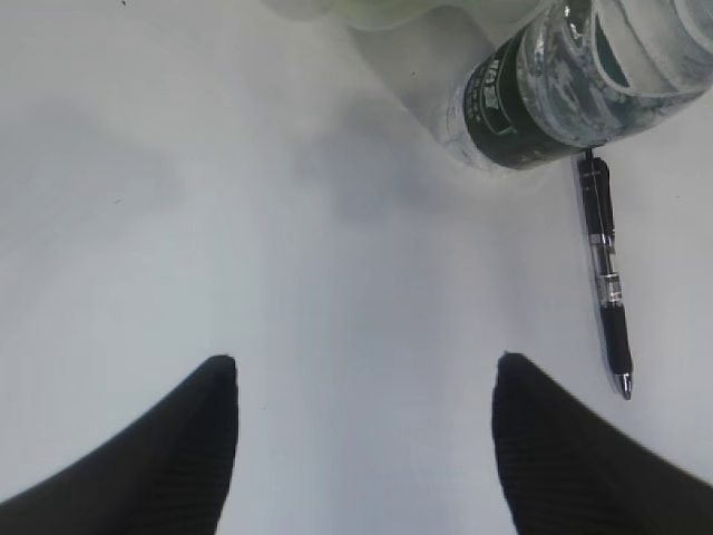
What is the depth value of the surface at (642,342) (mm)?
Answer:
321 mm
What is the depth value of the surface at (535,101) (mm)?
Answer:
214 mm
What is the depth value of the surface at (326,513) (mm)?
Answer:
277 mm
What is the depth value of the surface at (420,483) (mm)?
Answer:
288 mm
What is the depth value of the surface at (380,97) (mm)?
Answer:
289 mm
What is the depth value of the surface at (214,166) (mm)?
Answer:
269 mm
